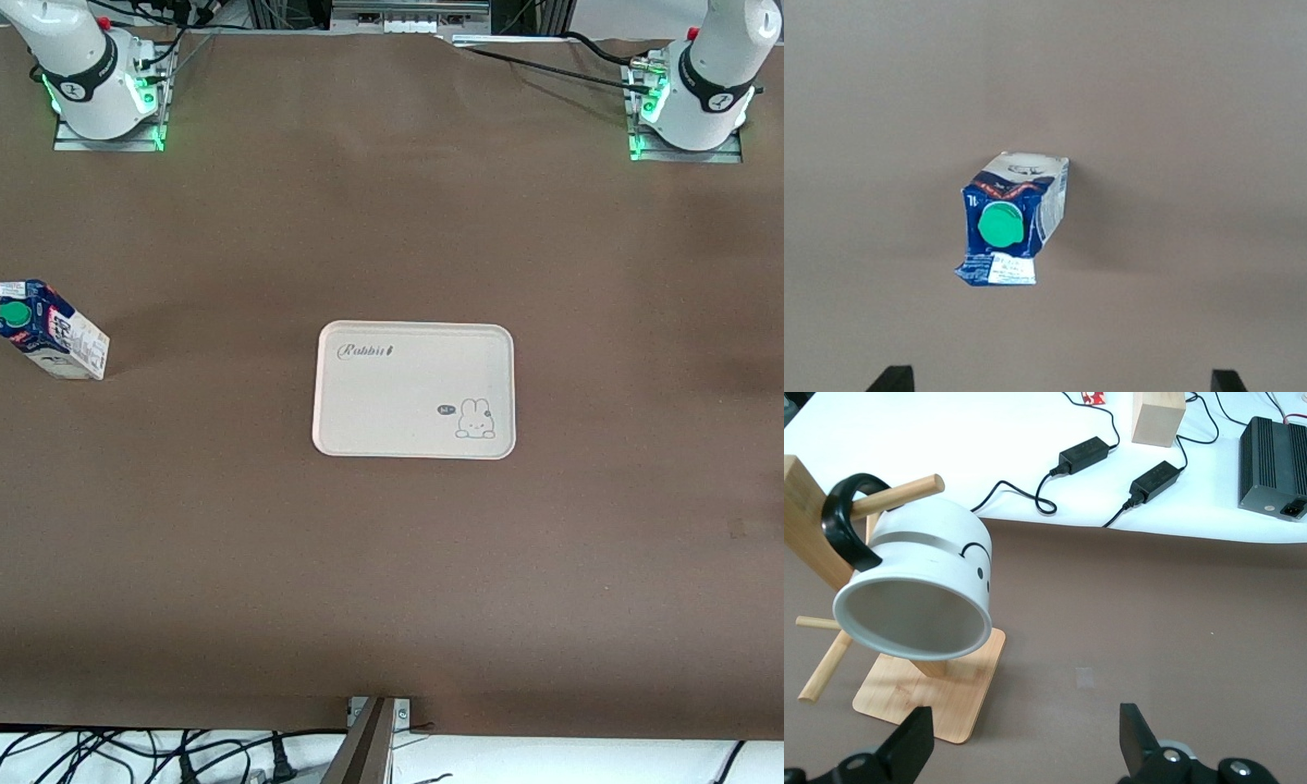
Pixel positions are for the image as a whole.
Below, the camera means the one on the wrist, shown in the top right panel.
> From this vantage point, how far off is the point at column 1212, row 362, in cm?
around 59.7 cm
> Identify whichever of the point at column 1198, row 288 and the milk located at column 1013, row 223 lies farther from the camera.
the point at column 1198, row 288
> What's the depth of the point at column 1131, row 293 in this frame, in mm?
around 588 mm
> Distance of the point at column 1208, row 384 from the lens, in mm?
around 604 mm
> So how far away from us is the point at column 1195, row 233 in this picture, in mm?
around 563 mm
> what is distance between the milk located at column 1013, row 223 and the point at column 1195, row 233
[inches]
around 10.7 in
